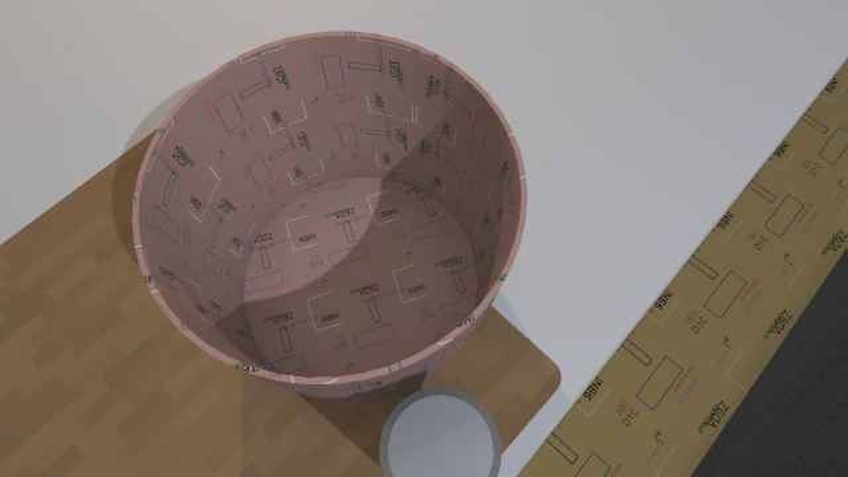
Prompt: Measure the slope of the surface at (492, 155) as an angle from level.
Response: about 88 deg

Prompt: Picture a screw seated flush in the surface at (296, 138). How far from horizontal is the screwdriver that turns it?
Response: about 3 deg

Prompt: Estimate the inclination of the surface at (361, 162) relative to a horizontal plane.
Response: about 86 deg

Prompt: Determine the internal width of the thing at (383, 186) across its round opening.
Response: about 18.0cm

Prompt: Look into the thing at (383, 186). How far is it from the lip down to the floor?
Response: about 14.5cm

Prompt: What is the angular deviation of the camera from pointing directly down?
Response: about 22 deg

